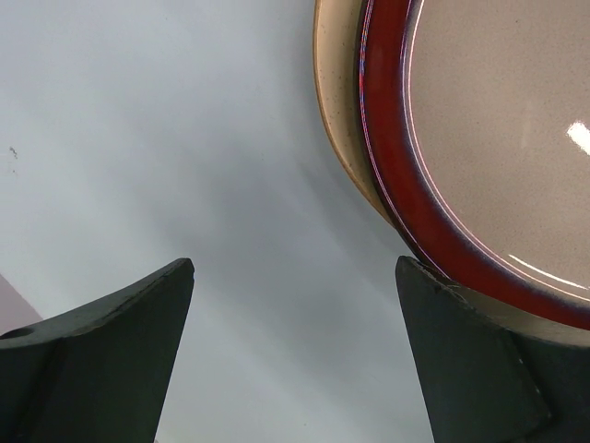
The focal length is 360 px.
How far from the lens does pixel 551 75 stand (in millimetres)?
134

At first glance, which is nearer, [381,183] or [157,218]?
[381,183]

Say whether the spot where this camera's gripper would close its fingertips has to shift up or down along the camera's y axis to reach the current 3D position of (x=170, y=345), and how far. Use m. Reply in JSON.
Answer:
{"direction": "down", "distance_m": 0.025}

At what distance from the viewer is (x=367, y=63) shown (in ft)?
0.439

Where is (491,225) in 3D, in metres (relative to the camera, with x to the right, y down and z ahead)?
(0.080, 0.000, 0.148)

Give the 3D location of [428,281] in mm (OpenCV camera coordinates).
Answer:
(40, 18, 111)

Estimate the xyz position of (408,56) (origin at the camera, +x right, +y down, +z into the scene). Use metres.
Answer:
(0.043, -0.065, 0.138)

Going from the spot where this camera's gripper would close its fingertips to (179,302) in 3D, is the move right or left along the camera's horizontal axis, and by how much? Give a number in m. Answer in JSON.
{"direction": "left", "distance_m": 0.043}

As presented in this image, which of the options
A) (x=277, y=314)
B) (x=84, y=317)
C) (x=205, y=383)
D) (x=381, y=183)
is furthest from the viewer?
(x=205, y=383)

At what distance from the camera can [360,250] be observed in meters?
0.184

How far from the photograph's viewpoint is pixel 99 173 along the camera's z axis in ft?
0.731

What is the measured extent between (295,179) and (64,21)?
0.159m

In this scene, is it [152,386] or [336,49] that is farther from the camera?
[336,49]

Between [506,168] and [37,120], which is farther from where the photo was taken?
[37,120]

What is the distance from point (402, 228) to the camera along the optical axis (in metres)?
0.141

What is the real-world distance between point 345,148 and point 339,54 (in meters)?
0.037

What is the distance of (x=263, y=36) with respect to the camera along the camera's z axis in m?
0.169

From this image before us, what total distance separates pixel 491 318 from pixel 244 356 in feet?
0.585

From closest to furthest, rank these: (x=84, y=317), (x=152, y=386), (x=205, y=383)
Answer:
(x=84, y=317) → (x=152, y=386) → (x=205, y=383)

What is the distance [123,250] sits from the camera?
0.771 feet

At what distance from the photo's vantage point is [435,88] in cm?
14.4

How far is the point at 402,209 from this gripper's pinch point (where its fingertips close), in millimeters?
49

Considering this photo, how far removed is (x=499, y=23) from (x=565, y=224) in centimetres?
8.4

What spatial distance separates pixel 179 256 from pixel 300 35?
14.2 centimetres

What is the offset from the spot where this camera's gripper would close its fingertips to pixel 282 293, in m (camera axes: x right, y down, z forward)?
(-0.007, 0.021, 0.057)

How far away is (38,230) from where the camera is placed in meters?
0.255

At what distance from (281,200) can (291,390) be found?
121mm
